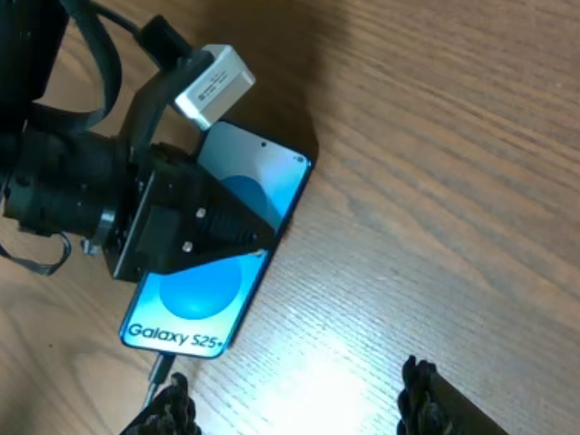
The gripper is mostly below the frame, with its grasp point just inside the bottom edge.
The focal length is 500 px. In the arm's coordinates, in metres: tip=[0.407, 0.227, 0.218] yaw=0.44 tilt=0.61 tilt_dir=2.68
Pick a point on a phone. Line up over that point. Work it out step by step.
Phone: at (185, 315)
Where the gripper would land: (432, 306)
Gap right in the image ≈ -0.150 m
Gap up in the image ≈ -0.009 m
Image right, in the arm's axes = (cos(yaw), sin(yaw)) = (cos(0.44), sin(0.44)) = (0.905, 0.426)
Image up, in the arm's axes = (-sin(yaw), cos(yaw)) = (-0.426, 0.905)
Move = gap right × image right + gap up × image up = -0.150 × (0.905, 0.426) + (-0.009) × (-0.426, 0.905) = (-0.132, -0.072) m
New position = tip + move = (0.407, 0.227) + (-0.132, -0.072) = (0.275, 0.155) m
Length of the move = √((-0.132)² + (-0.072)²) = 0.150 m
Lined up already (within 0.02 m)? 0.150 ≥ 0.02, so no
